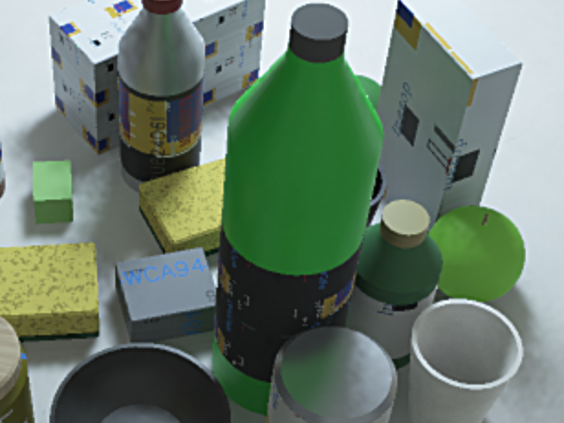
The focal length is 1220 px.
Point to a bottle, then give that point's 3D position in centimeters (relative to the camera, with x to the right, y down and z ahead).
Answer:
(160,85), at (-8.8, -9.1, 87.4)

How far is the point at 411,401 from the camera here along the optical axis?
0.832 m

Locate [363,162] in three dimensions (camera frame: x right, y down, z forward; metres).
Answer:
(0.044, -0.027, 0.675)

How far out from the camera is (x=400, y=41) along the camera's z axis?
2.896 ft

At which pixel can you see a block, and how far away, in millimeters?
[52,191], 923 millimeters

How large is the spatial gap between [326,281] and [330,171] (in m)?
0.095

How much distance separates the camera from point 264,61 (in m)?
1.081

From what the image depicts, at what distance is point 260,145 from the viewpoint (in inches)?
26.22

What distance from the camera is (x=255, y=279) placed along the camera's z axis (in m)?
0.735

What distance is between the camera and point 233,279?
0.753 m

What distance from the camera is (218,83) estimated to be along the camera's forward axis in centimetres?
102.7

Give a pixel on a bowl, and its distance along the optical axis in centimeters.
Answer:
[140, 422], 82.1 centimeters

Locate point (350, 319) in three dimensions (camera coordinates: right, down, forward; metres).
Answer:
(0.047, 0.074, 0.847)

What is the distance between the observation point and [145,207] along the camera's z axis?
93.2cm
